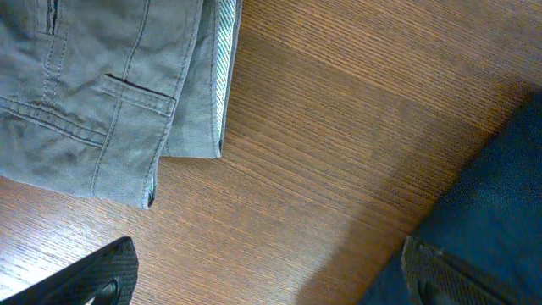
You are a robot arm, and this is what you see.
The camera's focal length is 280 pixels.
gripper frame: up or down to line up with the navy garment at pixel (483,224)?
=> Down.
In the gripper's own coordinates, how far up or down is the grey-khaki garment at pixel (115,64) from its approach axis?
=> 1.8 inches up.
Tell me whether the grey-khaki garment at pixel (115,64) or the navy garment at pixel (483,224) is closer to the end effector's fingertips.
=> The grey-khaki garment.
